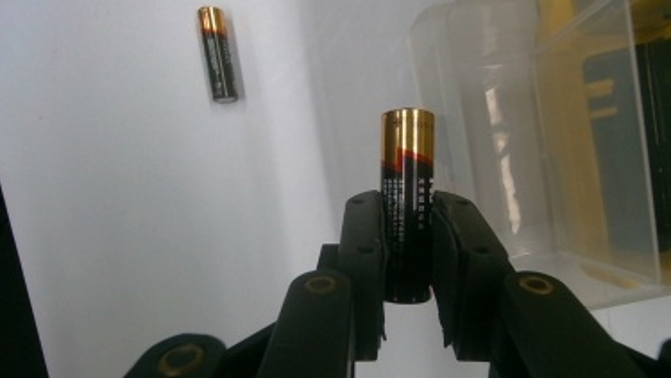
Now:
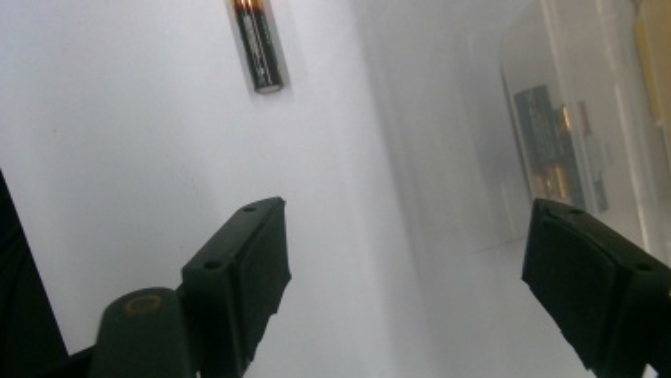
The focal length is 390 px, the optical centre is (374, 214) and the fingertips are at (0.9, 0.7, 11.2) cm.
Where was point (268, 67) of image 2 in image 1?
[225, 82]
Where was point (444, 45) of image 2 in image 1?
[378, 76]
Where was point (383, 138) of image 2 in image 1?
[320, 149]
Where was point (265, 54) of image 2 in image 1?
[224, 71]
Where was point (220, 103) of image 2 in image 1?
[185, 108]
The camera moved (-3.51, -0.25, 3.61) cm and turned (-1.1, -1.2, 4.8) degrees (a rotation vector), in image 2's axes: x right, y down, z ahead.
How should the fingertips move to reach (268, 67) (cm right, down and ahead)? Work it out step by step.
Match in image 1: (225, 82)
Lens distortion: small
Corrected for the turn = (225, 82) rotated by (1.1, 1.2, -4.8) degrees = (223, 87)
Disparity in x = 223 − 268 = -45 px
Pixels from centre = 223 − 374 = -151 px
Depth = (focal length × move right − pixels from centre × move ahead) / disparity = (390 × (-3.51) − (-151) × 3.61) / (-45) = (-1368.9 − (-545.11)) / (-45) = -823.79 / (-45) = 18.3 cm
Right of the camera = (x − centre x) × depth / focal length = (268 − 374) × 18.3 / 390 = -5.0 cm
Down from the camera = (y − centre y) × depth / focal length = (67 − 214) × 18.3 / 390 = -6.9 cm
From the fingertips = (right, down, depth) − fingertips = (-5.0, -6.9, 18.3) − (0.9, 0.7, 11.2) = (-5.9, -7.6, 7.1) cm
Between the fingers? no
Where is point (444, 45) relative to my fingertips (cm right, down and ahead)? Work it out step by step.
Match in image 1: (378, 76)
Lens distortion: small
Corrected for the turn = (378, 76) rotated by (1.1, 1.2, -4.8) degrees = (374, 67)
Disparity in x = 374 − 444 = -70 px
Pixels from centre = 374 − 374 = 0 px
Depth = (focal length × move right − pixels from centre × move ahead) / disparity = (390 × (-3.51) − 0 × 3.61) / (-70) = (-1368.9 − 0) / (-70) = -1368.9 / (-70) = 19.6 cm
Right of the camera = (x − centre x) × depth / focal length = (444 − 374) × 19.6 / 390 = 3.5 cm
Down from the camera = (y − centre y) × depth / focal length = (45 − 214) × 19.6 / 390 = -8.5 cm
From the fingertips = (right, down, depth) − fingertips = (3.5, -8.5, 19.6) − (0.9, 0.7, 11.2) = (2.6, -9.2, 8.4) cm
Between the fingers? no
